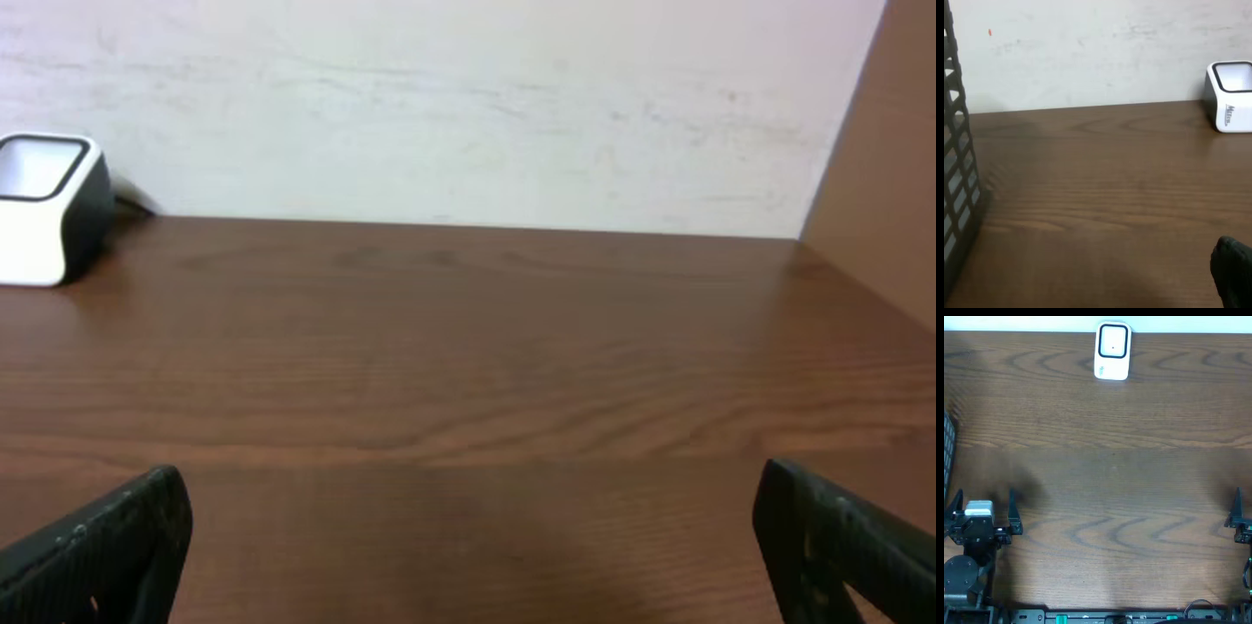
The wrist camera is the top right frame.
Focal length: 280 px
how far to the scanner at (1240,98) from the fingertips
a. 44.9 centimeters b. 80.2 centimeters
a. 44.9 centimeters
